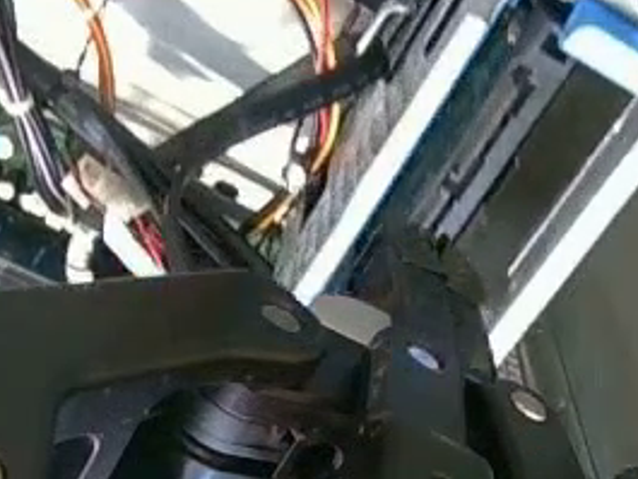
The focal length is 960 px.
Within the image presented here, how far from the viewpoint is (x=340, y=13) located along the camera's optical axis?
322 mm

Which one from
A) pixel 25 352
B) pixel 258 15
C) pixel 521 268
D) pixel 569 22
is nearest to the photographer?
pixel 25 352

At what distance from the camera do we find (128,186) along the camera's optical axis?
0.931 feet

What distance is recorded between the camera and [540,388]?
300mm

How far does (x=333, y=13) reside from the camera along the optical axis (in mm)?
322

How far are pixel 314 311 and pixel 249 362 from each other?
2.3 cm

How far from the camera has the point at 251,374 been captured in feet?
0.359

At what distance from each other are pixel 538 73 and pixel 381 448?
102 millimetres

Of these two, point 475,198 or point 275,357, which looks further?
point 475,198

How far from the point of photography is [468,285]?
0.154 meters

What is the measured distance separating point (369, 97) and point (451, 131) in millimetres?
63

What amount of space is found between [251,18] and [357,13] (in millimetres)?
39

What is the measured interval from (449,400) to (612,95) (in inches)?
3.24

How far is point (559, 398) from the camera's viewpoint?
29.0 cm

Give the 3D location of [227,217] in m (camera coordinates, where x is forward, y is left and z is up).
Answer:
(0.293, 0.027, 0.006)

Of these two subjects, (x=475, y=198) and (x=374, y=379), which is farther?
(x=475, y=198)

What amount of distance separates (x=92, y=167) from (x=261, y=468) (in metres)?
0.194

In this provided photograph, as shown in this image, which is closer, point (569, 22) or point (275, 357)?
point (275, 357)

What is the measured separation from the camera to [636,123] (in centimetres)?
17.6

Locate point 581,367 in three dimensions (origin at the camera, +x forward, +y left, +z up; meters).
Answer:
(0.293, -0.082, -0.040)

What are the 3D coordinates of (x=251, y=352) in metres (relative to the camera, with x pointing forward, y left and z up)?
(0.109, 0.008, -0.013)

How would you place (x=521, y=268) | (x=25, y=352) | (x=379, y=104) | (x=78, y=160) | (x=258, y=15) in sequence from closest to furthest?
(x=25, y=352)
(x=521, y=268)
(x=379, y=104)
(x=78, y=160)
(x=258, y=15)

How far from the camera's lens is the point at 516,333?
193 mm
